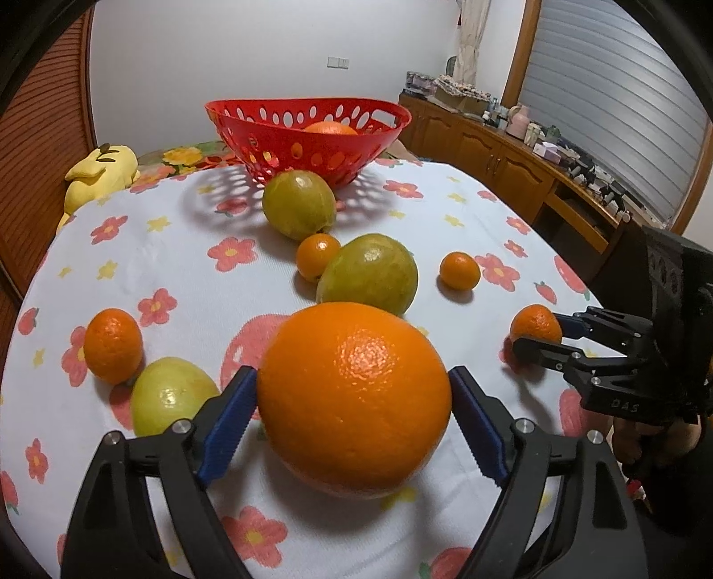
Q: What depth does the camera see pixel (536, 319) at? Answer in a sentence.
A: The range from the camera to pixel (536, 319) is 16.6 cm.
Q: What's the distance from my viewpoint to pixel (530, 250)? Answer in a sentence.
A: From the viewpoint of this photo, pixel (530, 250) is 30.4 cm away.
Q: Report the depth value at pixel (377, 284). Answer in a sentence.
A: The distance from the camera to pixel (377, 284) is 14.6 cm.
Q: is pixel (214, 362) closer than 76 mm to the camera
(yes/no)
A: no
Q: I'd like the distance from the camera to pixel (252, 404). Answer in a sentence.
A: The distance between the lens and pixel (252, 404) is 9.8 cm.
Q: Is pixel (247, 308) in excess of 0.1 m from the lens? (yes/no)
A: yes
